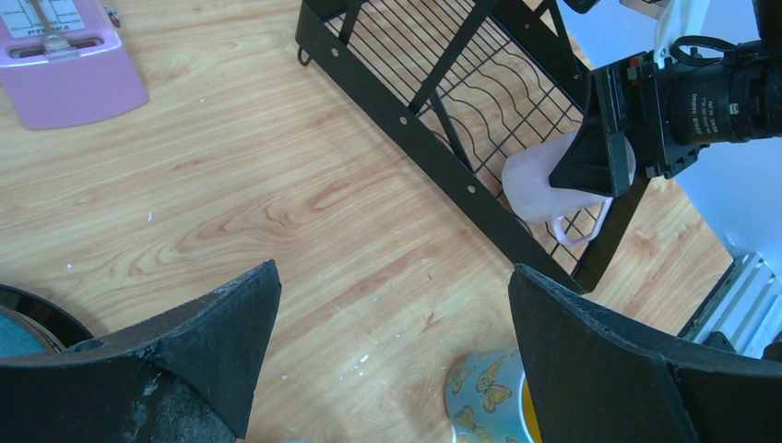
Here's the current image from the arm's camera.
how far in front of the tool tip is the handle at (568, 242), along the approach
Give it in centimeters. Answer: About 18.6 centimeters, forward only.
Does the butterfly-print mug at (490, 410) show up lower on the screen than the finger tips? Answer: Yes.
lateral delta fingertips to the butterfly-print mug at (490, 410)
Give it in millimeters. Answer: 71 millimeters to the right to line up with the butterfly-print mug at (490, 410).
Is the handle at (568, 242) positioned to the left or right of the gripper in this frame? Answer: Looks like right.
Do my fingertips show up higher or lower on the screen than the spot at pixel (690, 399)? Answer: The fingertips are higher in the photo.
